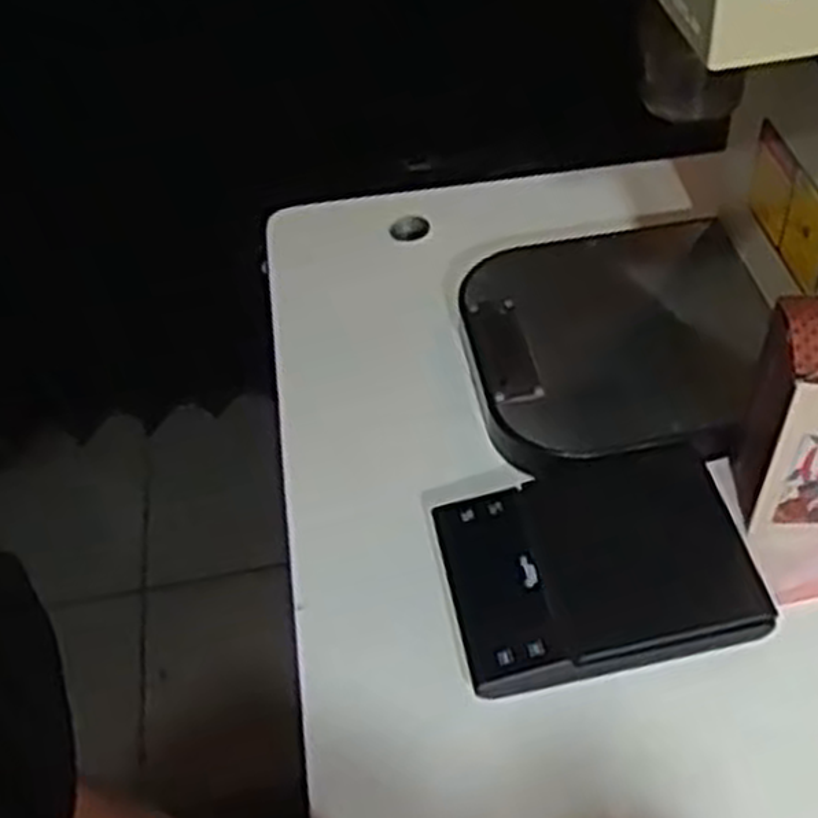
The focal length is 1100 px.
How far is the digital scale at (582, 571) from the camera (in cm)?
67.3
